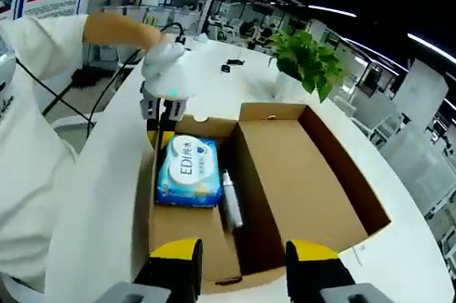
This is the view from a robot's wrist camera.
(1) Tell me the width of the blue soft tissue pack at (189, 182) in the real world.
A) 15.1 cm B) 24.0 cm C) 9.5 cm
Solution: C
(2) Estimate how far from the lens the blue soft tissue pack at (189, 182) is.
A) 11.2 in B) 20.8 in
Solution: A
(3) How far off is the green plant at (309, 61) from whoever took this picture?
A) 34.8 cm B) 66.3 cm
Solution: B
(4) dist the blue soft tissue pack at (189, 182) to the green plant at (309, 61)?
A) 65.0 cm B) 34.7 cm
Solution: A
